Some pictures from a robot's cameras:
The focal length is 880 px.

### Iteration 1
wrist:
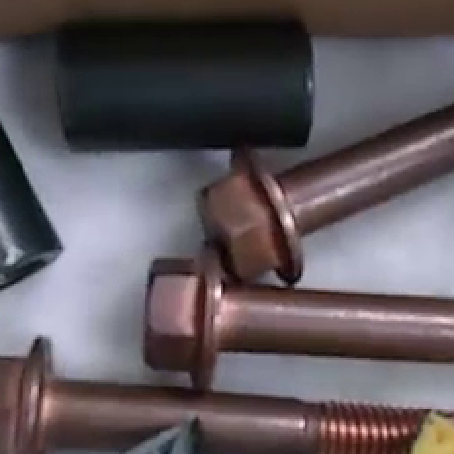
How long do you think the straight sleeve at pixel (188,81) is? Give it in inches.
It comes to about 1.8in.
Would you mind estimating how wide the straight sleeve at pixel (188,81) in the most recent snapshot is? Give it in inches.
Something like 0.9in.

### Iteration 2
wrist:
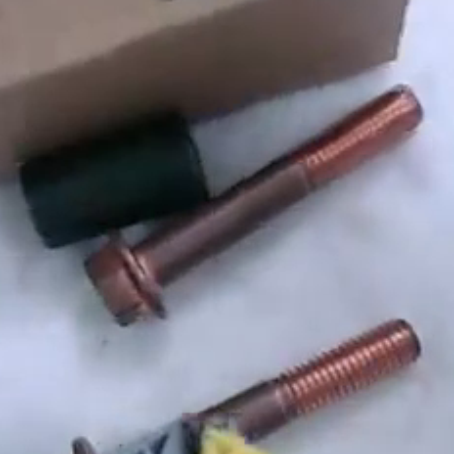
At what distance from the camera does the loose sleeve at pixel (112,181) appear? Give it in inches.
I'd estimate 8.2in.
